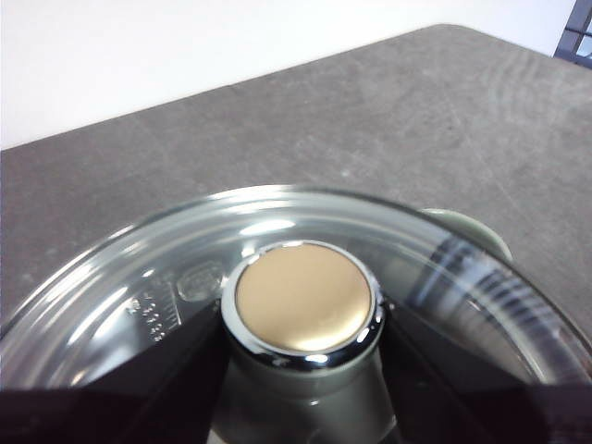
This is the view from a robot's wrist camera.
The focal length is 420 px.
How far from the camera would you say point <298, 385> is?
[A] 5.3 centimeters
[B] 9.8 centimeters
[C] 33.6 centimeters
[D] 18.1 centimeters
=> [B] 9.8 centimeters
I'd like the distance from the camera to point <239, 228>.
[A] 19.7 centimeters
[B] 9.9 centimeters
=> [A] 19.7 centimeters
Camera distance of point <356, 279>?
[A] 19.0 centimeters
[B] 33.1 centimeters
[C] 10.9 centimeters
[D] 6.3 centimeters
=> [C] 10.9 centimeters
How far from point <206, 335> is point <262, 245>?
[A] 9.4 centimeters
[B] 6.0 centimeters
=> [A] 9.4 centimeters
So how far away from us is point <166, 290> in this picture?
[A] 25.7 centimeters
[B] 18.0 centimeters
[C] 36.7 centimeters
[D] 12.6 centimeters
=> [B] 18.0 centimeters
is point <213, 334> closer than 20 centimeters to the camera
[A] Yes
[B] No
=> [A] Yes
